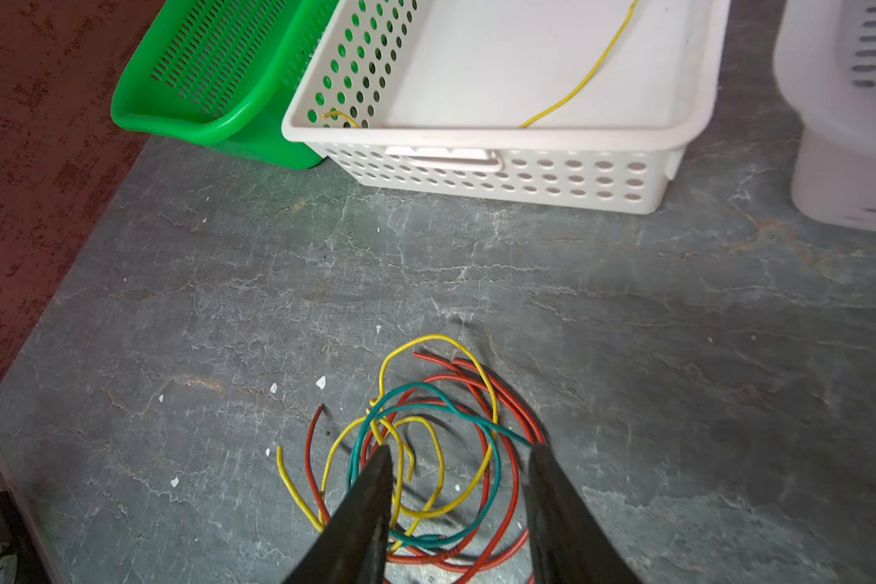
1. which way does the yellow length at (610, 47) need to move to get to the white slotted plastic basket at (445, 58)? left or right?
Left.
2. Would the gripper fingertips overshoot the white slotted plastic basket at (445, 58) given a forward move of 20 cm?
Nope.
